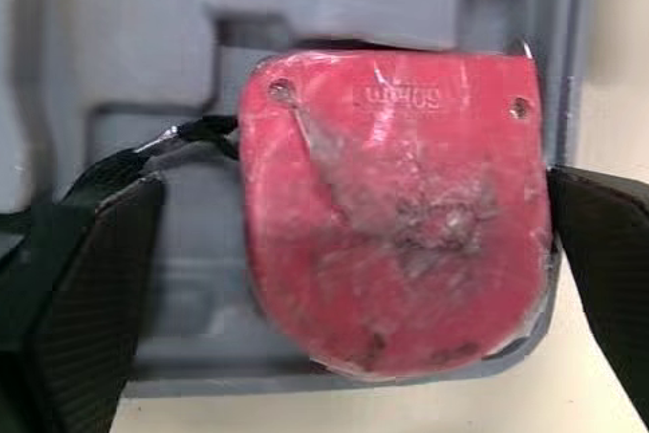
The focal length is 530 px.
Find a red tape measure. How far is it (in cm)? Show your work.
Location: (396, 208)
Endpoints: (382, 49), (410, 374)
Span in pixels = √((410 - 382)² + (374 - 49)²) = 326 px
True span ≈ 5.4 cm
Depth = focal length · true span / span in pixels = 530 · 5.4 / 326 = 8.8 cm
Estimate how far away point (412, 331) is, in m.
0.085
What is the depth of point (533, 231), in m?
0.089
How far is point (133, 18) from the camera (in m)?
0.096
